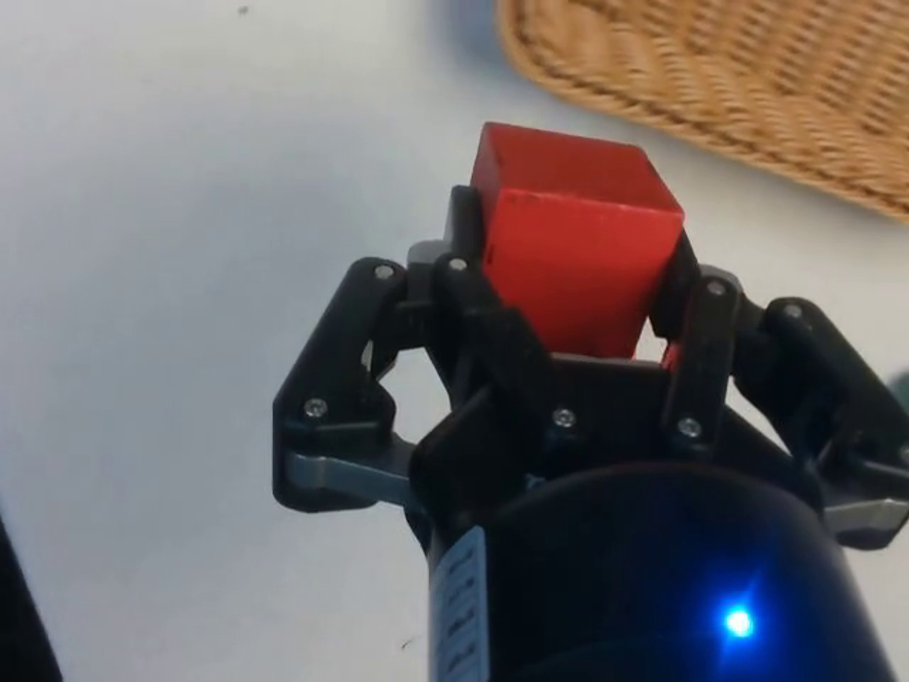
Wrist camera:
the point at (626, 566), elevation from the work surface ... 32.2 centimeters.
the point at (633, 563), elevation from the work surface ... 32.2 centimeters.
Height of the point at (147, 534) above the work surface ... 0.0 centimeters.
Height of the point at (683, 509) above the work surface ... 31.4 centimeters.
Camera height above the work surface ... 39.7 centimeters.
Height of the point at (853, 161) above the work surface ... 4.7 centimeters.
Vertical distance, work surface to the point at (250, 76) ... 0.0 centimeters.
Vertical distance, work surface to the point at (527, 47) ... 6.6 centimeters.
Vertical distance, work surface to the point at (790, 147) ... 5.5 centimeters.
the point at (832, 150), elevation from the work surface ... 4.5 centimeters.
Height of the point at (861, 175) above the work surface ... 5.7 centimeters.
